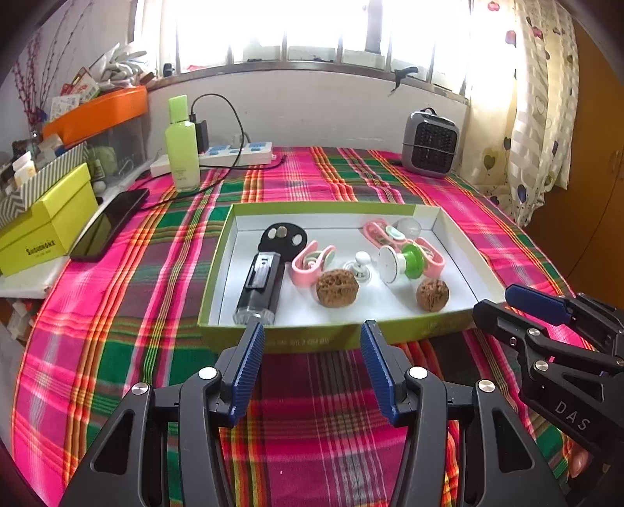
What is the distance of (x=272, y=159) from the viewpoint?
1.421 feet

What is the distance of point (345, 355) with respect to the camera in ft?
0.521

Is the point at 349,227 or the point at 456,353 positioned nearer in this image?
the point at 456,353

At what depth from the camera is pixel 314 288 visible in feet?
0.658

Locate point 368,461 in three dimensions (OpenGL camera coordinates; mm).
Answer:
(33, -116, -104)

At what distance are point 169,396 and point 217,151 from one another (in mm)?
451

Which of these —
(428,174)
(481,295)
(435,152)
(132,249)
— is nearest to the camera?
(481,295)

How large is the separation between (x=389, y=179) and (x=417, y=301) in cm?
29.1

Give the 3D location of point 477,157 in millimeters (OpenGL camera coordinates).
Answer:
(514, 335, -562)

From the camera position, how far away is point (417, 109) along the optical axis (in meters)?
0.538

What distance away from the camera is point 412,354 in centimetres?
15.9

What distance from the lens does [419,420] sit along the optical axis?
53mm

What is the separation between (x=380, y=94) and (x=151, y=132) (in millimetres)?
630

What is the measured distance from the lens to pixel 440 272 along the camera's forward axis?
20.8 cm

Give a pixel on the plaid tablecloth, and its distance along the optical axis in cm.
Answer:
(129, 312), 16.7 cm

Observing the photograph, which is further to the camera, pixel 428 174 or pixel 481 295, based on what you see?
pixel 428 174

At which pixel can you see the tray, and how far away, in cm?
(312,341), 14.9 cm

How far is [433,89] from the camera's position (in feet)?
1.631

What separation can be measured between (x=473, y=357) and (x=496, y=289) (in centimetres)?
6.6
